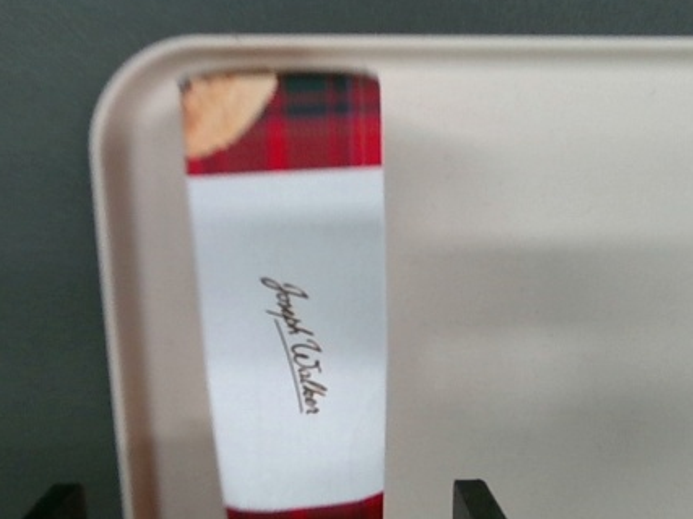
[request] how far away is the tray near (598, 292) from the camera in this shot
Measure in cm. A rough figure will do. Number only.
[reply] 22
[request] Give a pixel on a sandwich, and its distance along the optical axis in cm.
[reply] Not in view
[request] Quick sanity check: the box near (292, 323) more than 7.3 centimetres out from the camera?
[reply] Yes
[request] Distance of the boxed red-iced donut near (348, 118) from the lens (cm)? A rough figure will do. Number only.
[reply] Not in this picture
